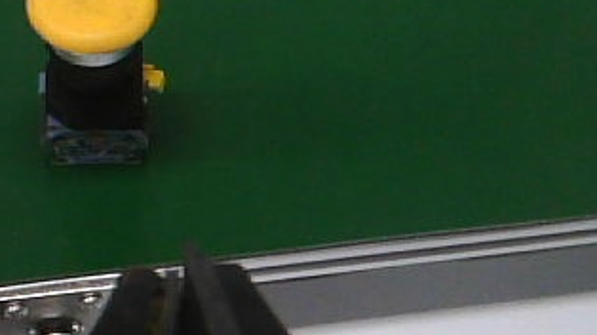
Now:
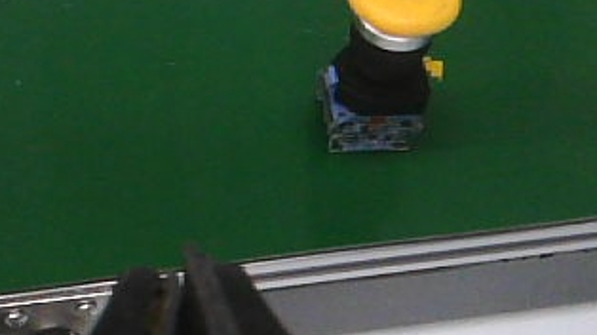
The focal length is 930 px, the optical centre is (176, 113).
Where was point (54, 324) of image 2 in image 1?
[56, 314]
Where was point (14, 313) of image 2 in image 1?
[13, 305]
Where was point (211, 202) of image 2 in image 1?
[224, 188]
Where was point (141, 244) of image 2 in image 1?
[149, 233]
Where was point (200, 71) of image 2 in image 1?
[214, 41]
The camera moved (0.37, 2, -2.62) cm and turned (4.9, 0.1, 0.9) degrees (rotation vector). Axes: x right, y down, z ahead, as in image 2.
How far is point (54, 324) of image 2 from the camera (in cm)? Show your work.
Same point in image 1: (56, 314)
Lens distortion: small
Corrected for the turn = (56, 314) rotated by (-4.9, -0.1, -0.9) degrees = (55, 401)
Shift in y = 401 - 324 = 77 px
Pixels from centre = 401 - 113 = 288 px
Depth = (focal length * move down - pixels from centre * move ahead) / shift = (930 * 2 - 288 * (-2.62)) / 77 = (1860 - (-754.56)) / 77 = 2614.56 / 77 = 34.0 cm
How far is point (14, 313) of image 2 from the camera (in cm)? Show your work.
Same point in image 1: (13, 305)
Lens distortion: small
Corrected for the turn = (13, 305) rotated by (-4.9, -0.1, -0.9) degrees = (11, 392)
Shift in y = 392 - 313 = 79 px
Pixels from centre = 392 - 113 = 279 px
Depth = (focal length * move down - pixels from centre * move ahead) / shift = (930 * 2 - 279 * (-2.62)) / 79 = (1860 - (-730.98)) / 79 = 2590.98 / 79 = 32.8 cm
